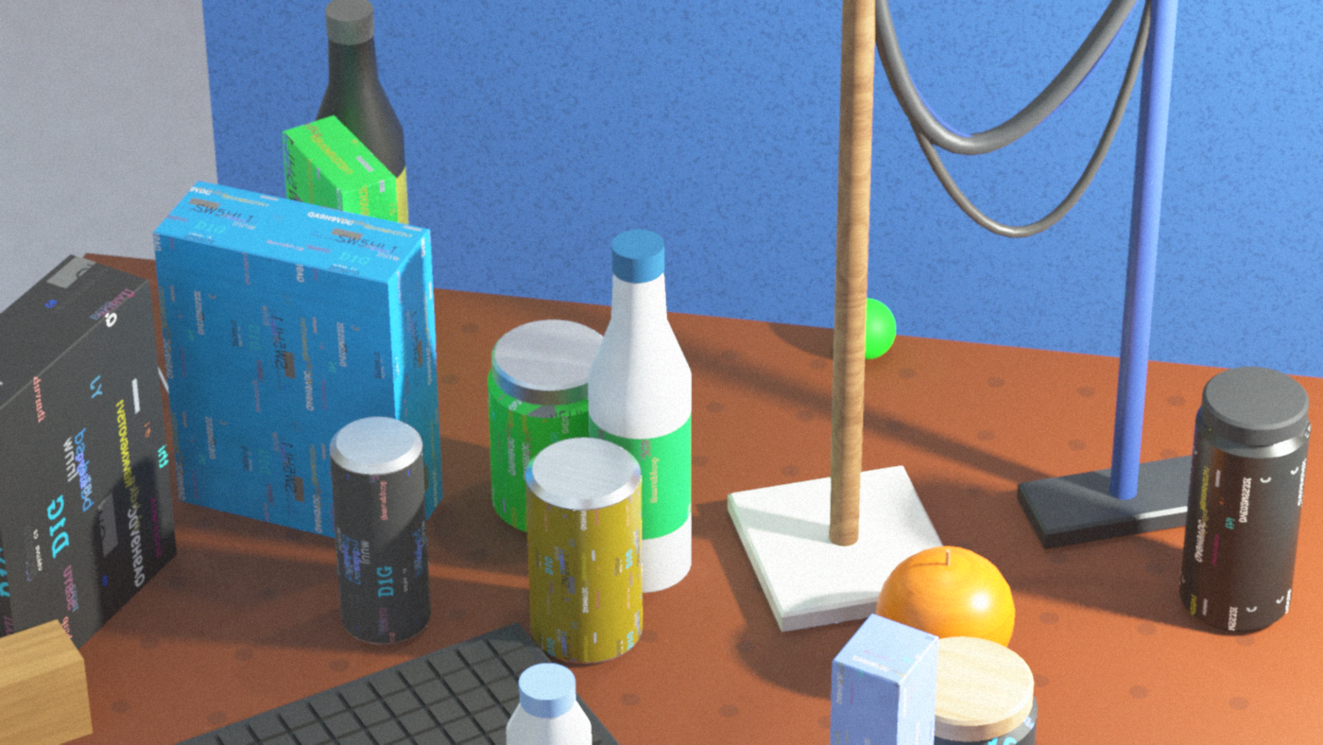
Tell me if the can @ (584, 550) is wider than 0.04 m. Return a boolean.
True
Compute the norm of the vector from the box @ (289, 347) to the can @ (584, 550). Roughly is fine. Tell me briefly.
Roughly 0.2 m in a straight line.
